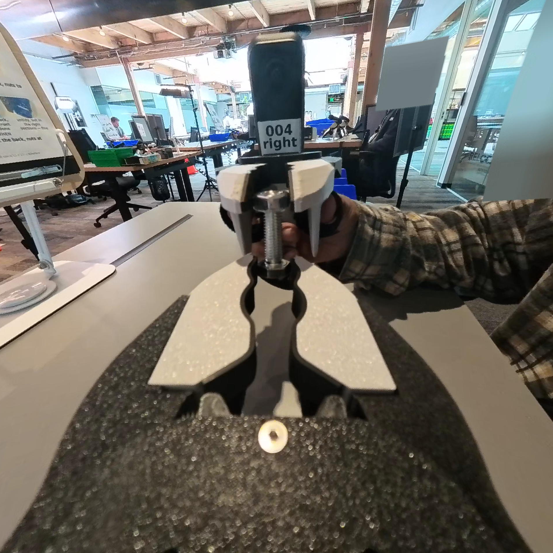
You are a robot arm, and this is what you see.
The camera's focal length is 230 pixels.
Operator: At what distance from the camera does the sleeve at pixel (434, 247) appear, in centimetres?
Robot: 29.9 cm
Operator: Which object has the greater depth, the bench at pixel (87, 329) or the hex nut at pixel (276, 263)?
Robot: The bench
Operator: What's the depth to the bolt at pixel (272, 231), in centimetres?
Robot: 11.8 cm
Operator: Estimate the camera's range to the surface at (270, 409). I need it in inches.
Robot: 8.3 in
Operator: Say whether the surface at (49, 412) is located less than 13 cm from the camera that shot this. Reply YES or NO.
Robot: NO
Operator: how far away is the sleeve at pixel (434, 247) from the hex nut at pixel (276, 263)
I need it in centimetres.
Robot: 26.9 cm
